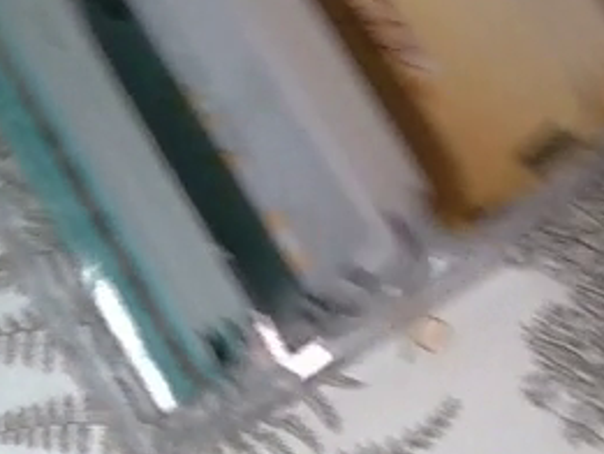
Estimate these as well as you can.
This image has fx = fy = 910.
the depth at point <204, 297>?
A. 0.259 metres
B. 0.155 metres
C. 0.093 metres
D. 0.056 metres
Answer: B
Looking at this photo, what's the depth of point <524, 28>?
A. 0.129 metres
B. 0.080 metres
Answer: A
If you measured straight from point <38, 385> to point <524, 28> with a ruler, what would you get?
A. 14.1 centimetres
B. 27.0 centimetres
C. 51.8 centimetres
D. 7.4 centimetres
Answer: A
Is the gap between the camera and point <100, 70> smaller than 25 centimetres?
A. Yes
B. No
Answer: A
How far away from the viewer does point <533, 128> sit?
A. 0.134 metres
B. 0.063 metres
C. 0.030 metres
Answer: A
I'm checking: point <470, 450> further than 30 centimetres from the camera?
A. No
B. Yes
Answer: A
